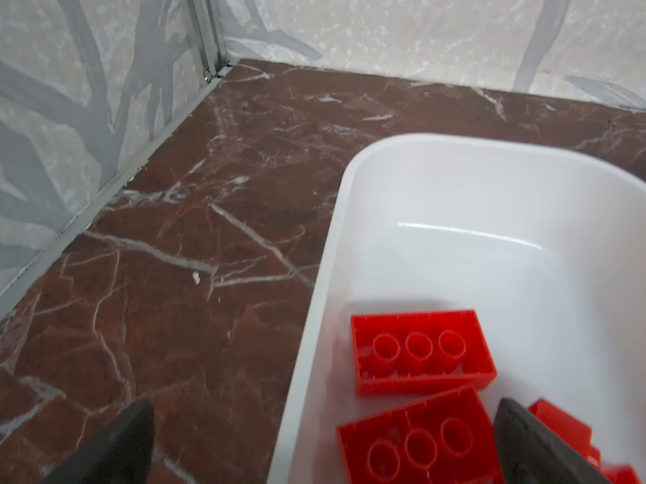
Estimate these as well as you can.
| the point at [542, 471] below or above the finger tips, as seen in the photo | below |
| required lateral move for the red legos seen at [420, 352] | right |
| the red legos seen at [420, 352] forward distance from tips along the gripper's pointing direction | 6.1cm |
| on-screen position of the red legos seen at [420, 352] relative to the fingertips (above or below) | above |
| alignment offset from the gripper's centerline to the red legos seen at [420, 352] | right by 4.9cm, then down by 3.9cm |
